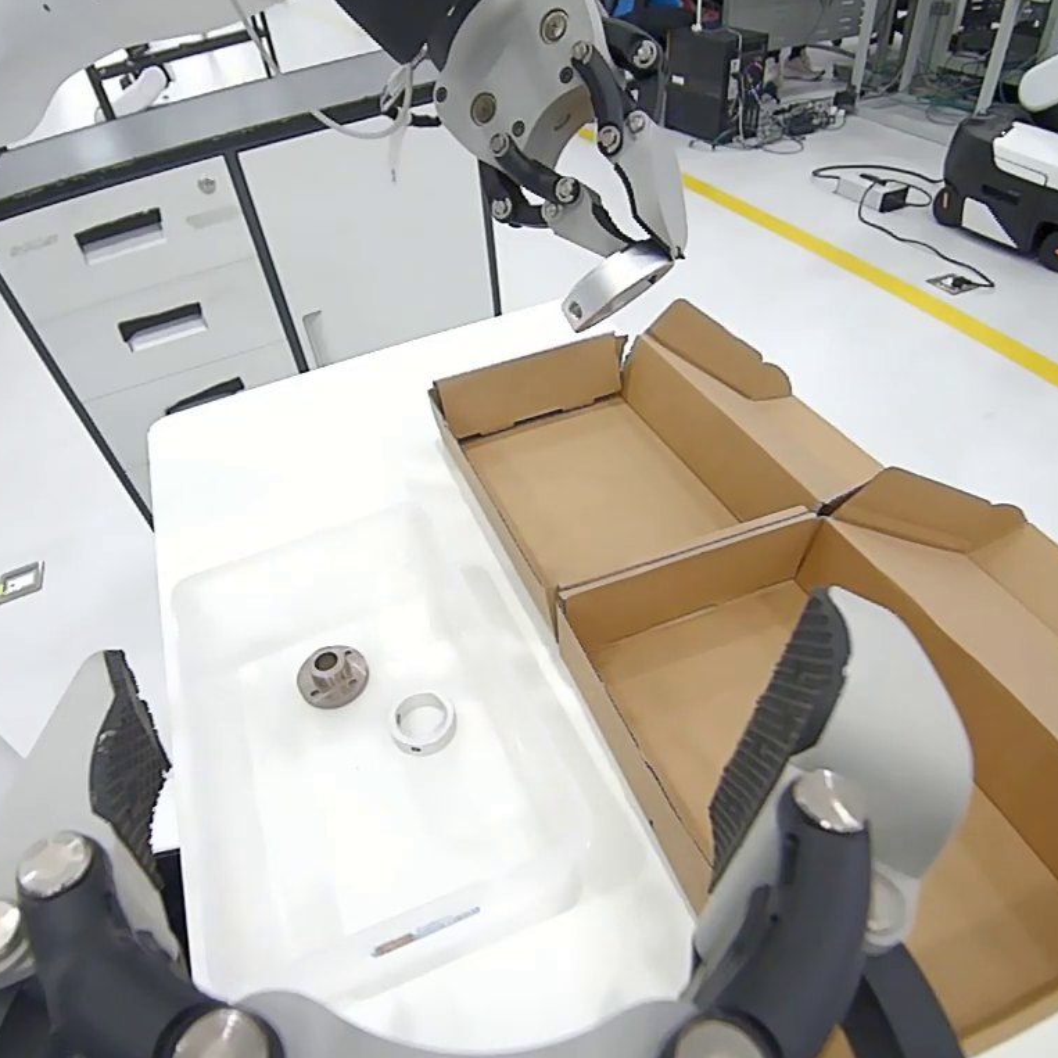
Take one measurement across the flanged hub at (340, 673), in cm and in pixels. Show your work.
True size ≈ 5.4 cm
Endpoints: (300, 690), (367, 663)
Size in the image = √((367 - 300)² + (690 - 663)²) = 72 px
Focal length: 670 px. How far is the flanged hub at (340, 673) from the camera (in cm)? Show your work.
Distance = focal length · true size / size in the image = 670 · 5.4 / 72 = 50.3 cm
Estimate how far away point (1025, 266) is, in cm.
209.4
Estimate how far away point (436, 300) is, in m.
1.145
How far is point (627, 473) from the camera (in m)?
0.651
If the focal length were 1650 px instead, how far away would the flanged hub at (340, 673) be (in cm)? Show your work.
Distance = focal length · true size / size in the image = 1650 · 5.4 / 72 = 123.8 cm
